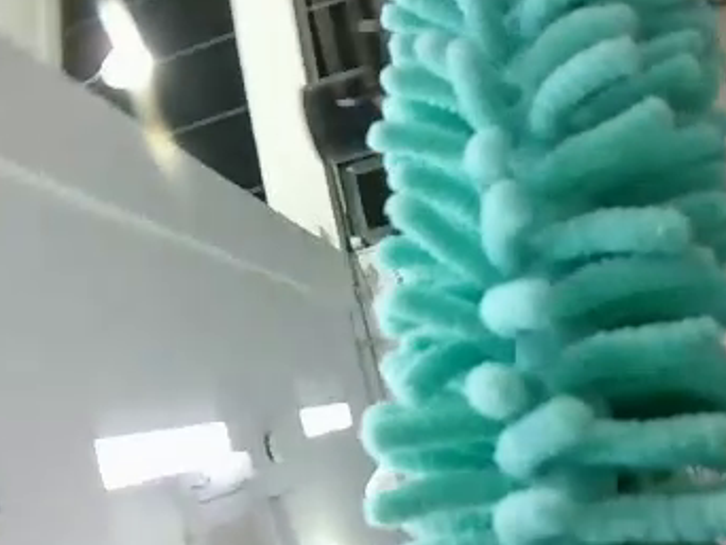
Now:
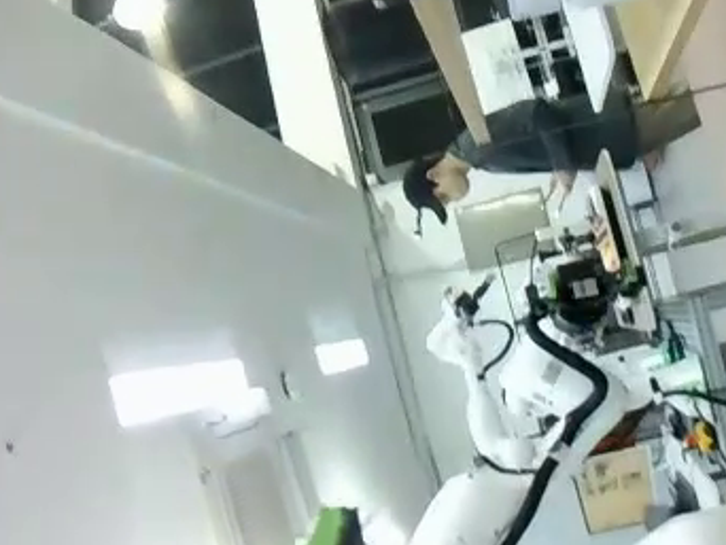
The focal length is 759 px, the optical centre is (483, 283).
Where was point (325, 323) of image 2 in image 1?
[310, 387]
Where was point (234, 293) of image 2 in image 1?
[219, 354]
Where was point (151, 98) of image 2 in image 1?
[137, 158]
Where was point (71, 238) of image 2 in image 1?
[57, 297]
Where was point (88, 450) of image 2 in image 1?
[72, 508]
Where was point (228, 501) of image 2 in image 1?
out of view
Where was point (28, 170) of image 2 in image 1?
[16, 229]
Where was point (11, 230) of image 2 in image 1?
out of view
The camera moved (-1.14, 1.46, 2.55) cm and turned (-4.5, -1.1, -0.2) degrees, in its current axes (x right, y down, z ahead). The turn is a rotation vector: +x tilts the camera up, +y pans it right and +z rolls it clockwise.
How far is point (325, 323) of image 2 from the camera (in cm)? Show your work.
Same point in image 1: (310, 387)
Lens distortion: small
With the camera's turn undone = (310, 387) rotated by (4.5, 1.1, 0.2) degrees = (326, 326)
Parallax in y = 326 − 323 = 3 px, too small to triangulate
Estimated depth ≈ 490.6 cm
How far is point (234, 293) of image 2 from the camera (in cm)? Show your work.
Same point in image 1: (219, 354)
Lens distortion: too large to triangulate
Estimated depth ≈ 368.2 cm
